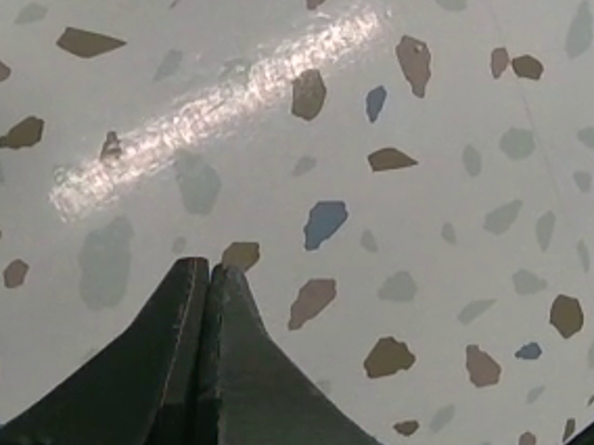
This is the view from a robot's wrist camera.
- Tell me which of the spot at pixel column 534, row 253 and the spot at pixel column 350, row 161 sits nearer to the lens.
- the spot at pixel column 350, row 161
- Tell me which of the spot at pixel column 448, row 166 and the spot at pixel column 134, row 126 sits nearer to the lens.
- the spot at pixel column 134, row 126
- Tell me which of the spot at pixel column 247, row 164 and the spot at pixel column 498, row 184 sits nearer to the lens.
- the spot at pixel column 247, row 164
